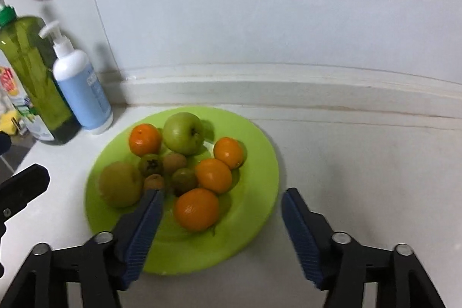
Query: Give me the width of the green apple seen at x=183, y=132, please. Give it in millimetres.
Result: 49 millimeters
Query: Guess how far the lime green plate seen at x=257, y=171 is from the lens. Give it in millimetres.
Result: 236 millimeters
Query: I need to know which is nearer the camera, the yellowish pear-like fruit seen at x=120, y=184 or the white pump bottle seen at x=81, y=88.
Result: the yellowish pear-like fruit
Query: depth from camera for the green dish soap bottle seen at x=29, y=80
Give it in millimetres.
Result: 248 millimeters
